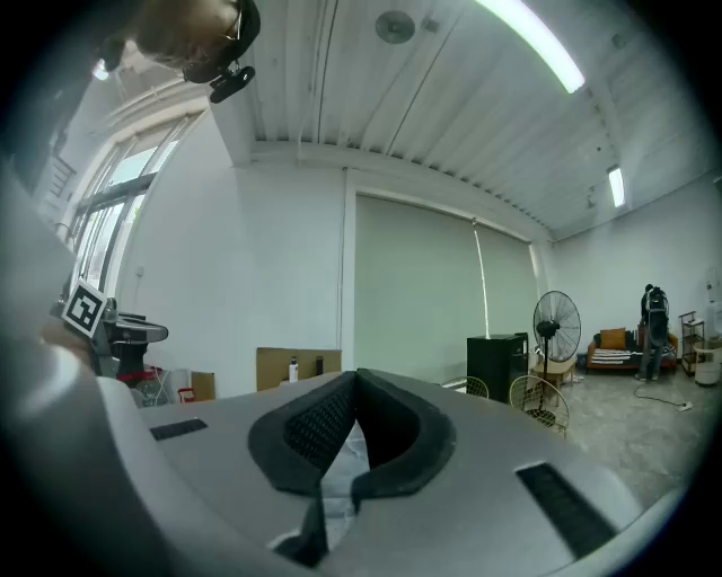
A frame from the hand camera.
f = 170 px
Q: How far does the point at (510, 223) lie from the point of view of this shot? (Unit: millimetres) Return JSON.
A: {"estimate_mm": 2129}
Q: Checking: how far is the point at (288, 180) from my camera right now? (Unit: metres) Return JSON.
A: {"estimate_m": 1.394}
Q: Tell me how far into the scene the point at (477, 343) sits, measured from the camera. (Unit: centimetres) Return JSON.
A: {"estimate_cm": 121.6}
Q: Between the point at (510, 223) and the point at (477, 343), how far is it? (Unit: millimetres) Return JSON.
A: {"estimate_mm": 2272}
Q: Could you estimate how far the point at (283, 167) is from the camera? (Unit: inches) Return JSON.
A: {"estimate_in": 55.5}
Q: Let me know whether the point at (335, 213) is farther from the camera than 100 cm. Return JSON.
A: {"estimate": true}
